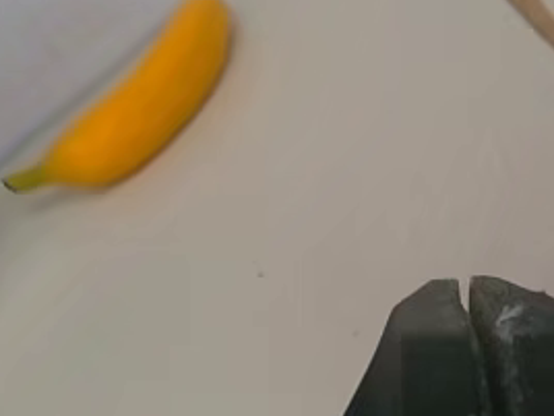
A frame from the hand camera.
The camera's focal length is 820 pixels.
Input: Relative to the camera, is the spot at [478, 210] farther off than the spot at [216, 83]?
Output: nope
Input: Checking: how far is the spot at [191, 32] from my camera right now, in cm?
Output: 49.6
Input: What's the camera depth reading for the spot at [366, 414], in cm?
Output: 7.0
